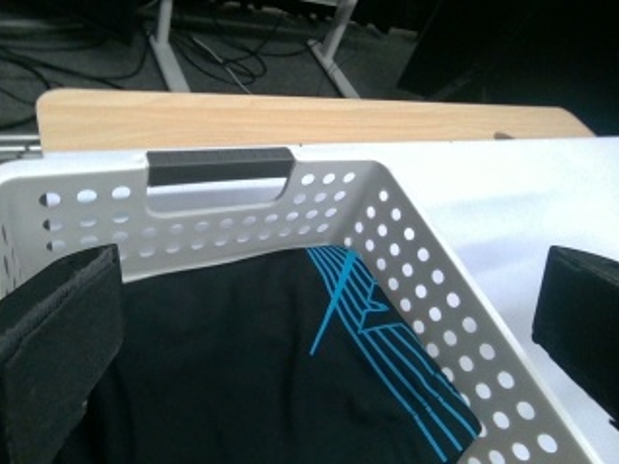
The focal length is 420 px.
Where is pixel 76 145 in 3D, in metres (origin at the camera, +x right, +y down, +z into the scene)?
(-0.180, -0.066, 0.315)

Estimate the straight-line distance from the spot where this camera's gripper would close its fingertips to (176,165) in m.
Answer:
0.116

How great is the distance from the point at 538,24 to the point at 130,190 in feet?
5.451

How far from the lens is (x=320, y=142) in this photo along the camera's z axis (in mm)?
428

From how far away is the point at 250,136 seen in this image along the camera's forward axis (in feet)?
1.296

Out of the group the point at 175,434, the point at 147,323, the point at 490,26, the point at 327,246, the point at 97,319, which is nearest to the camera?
the point at 97,319

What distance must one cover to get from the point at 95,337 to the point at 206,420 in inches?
5.24

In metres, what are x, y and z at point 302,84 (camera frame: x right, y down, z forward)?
(-0.030, -0.608, 1.723)

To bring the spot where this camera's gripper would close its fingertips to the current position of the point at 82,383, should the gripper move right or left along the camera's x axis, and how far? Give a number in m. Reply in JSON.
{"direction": "left", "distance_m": 0.043}

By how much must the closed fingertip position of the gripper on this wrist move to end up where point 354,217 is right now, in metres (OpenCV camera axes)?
(0.025, -0.017, 0.170)

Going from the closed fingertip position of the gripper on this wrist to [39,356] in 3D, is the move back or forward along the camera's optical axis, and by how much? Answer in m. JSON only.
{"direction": "back", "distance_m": 0.057}

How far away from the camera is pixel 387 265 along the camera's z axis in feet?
0.864

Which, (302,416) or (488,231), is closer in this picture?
(302,416)

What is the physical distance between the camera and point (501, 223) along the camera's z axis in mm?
420

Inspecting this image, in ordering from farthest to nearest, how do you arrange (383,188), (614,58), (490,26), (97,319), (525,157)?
(490,26), (614,58), (525,157), (383,188), (97,319)

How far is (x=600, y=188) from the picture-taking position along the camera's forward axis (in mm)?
546

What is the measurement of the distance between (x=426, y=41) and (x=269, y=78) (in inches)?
24.02

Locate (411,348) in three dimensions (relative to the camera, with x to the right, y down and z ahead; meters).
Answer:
(0.055, 0.064, 0.233)

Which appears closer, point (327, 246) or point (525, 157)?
point (327, 246)

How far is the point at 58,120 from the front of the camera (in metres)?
0.324

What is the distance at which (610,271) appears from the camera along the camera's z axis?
2.96 inches

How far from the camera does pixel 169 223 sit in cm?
22.4

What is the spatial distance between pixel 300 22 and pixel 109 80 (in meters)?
1.082

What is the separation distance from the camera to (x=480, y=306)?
21.3 cm

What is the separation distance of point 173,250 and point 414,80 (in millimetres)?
1642

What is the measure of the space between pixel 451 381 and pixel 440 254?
0.070 m

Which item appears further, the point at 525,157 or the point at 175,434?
the point at 525,157
